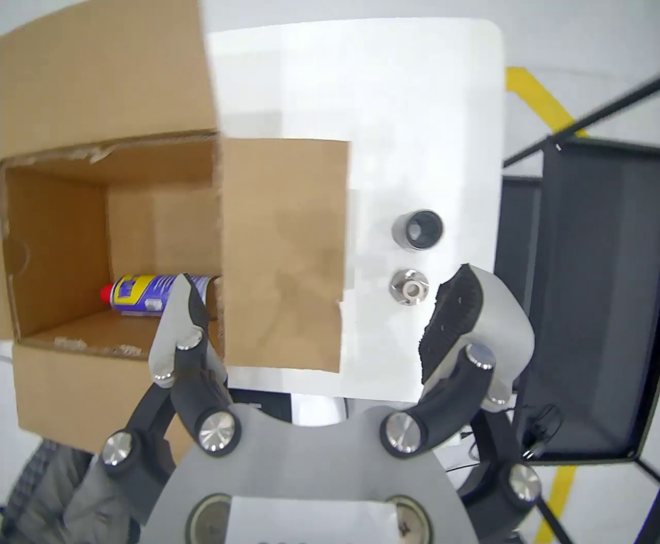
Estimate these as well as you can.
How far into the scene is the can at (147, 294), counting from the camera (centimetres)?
35.5
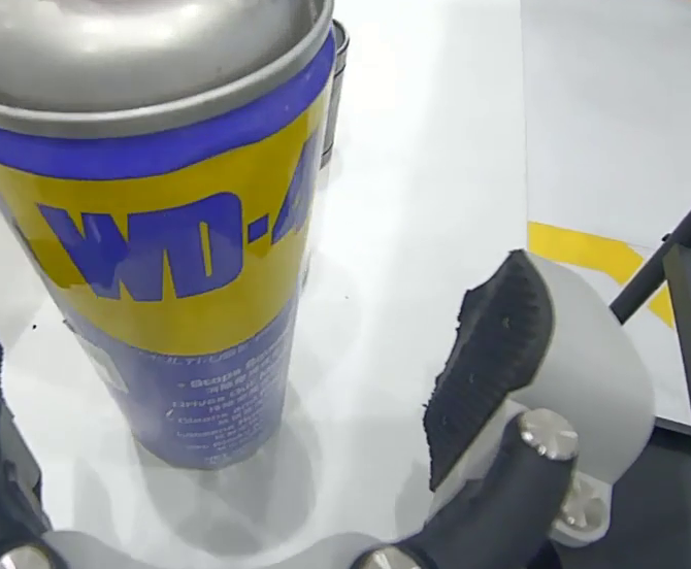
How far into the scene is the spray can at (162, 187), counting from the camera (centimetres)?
6.1
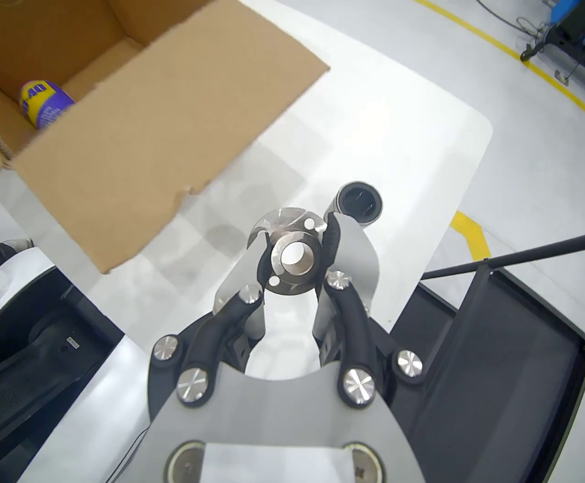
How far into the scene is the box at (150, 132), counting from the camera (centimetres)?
14.7
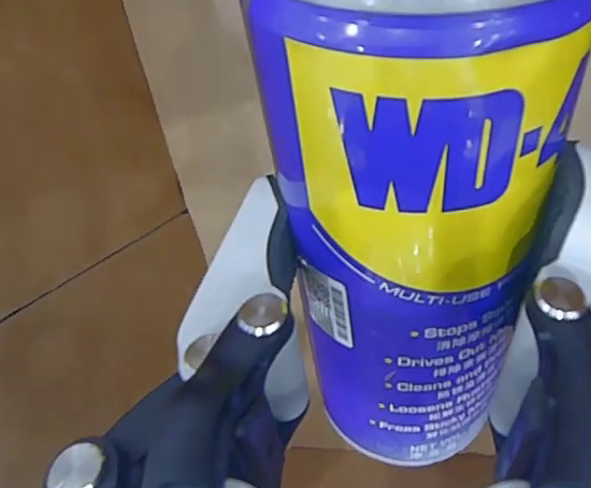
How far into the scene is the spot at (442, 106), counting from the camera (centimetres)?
7.1
